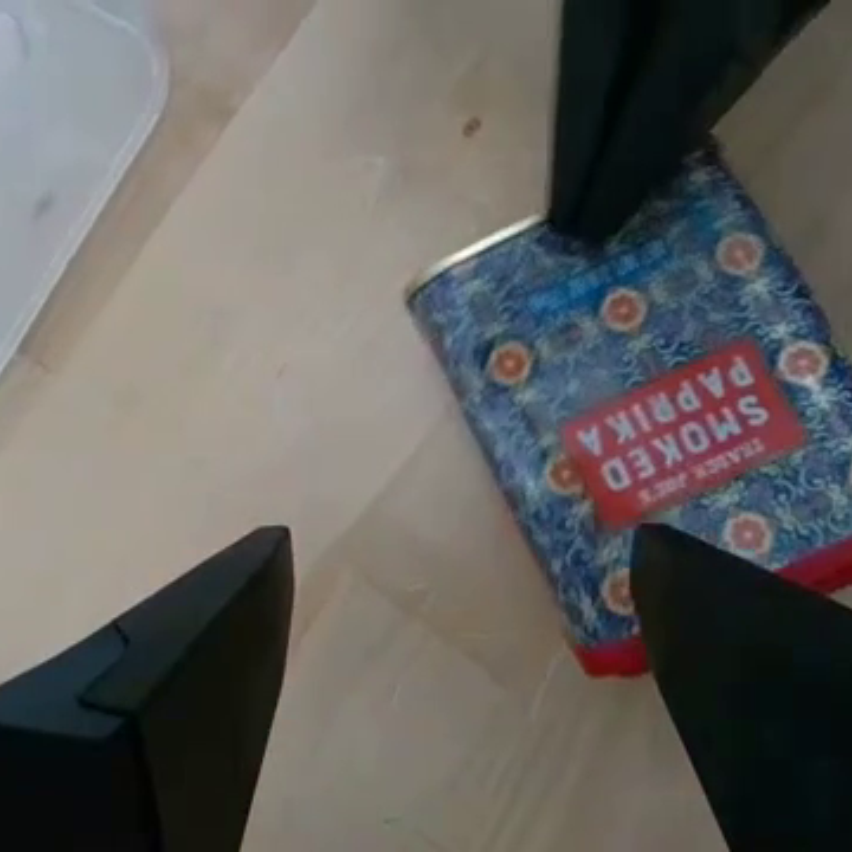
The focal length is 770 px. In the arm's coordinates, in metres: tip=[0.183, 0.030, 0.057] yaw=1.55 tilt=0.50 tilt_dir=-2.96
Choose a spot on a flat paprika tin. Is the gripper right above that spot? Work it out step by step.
Flat paprika tin: pixel (675, 408)
Spot straight below the gripper: (461, 557)
Offset right in the image ≈ 0.038 m
Offset up in the image ≈ 0.027 m
Image right, in the arm's axes = (cos(yaw), sin(yaw)) = (cos(1.55), sin(1.55)) = (0.021, 1.000)
Image up, in the arm's axes = (-sin(yaw), cos(yaw)) = (-1.000, 0.021)
Move = offset right * image right + offset up * image up = 0.038 * (0.021, 1.000) + 0.027 * (-1.000, 0.021) = (-0.026, 0.039) m
New position = tip + move = (0.183, 0.030) + (-0.026, 0.039) = (0.157, 0.069) m
Distance to move = sqrt((-0.026)^2 + 0.039^2) = 0.047 m
Lined up (within 0.02 m)? 0.047 >= 0.02, so no
